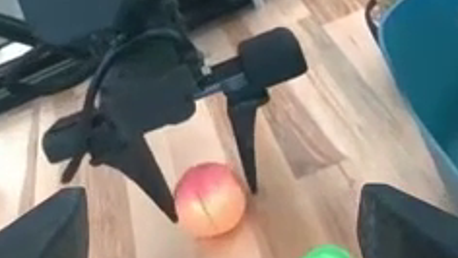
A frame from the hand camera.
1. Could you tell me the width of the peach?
approximately 4.9 cm
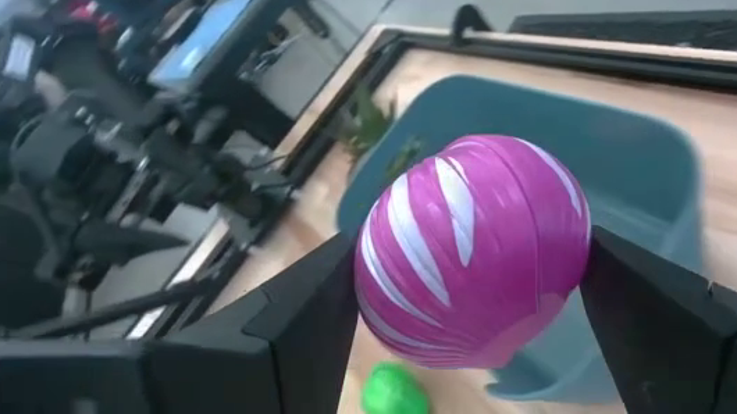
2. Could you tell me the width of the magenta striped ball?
approximately 5.0 cm
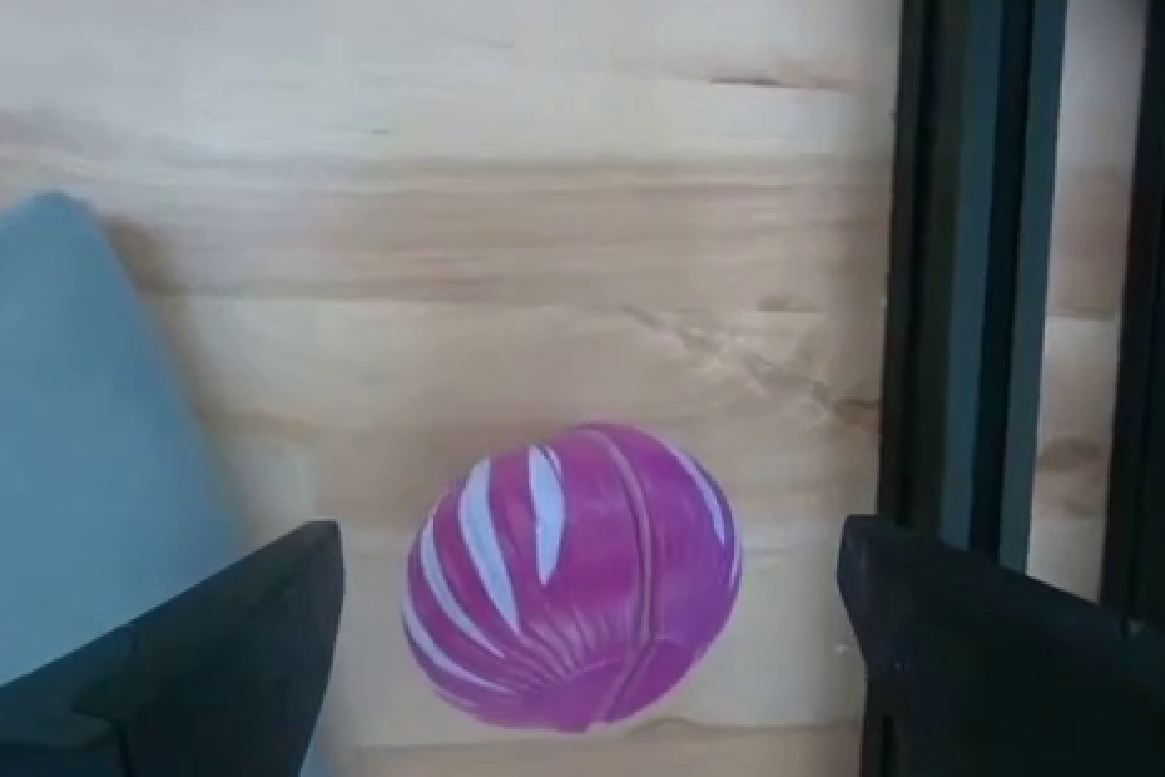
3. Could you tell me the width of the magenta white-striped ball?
approximately 5.2 cm
